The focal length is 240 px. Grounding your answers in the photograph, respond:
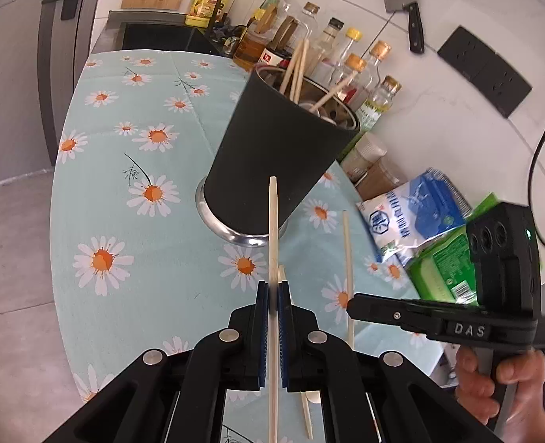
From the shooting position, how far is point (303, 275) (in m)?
0.28

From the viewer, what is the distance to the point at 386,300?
0.519 feet

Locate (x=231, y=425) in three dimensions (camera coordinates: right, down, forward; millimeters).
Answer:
(-36, 173, 152)

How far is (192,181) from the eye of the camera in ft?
0.94

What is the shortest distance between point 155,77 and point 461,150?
0.58m

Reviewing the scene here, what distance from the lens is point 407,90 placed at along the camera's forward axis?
35.9 centimetres

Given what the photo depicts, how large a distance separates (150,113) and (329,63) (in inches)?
14.57

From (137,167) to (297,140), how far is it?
0.20m

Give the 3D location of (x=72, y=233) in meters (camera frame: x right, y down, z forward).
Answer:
(-0.198, 0.010, 0.181)

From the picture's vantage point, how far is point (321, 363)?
2.70 inches

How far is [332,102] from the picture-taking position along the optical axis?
0.727 ft

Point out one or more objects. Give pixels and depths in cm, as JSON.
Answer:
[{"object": "white-blue salt bag", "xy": [411, 210], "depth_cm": 35.3}, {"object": "green packet", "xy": [443, 264], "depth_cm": 32.3}, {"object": "black utensil holder", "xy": [281, 154], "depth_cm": 18.1}, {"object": "daisy tablecloth", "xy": [135, 241], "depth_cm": 21.2}, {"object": "pale wooden chopstick", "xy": [273, 221], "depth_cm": 13.8}, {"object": "sink", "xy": [163, 36], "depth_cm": 69.1}]

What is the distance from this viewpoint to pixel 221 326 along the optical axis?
8.08 inches

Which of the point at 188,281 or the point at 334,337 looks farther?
the point at 188,281

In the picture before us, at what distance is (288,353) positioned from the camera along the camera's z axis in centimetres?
7.2

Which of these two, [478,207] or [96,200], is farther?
[478,207]

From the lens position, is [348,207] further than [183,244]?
Yes

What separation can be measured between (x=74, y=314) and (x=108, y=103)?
324mm
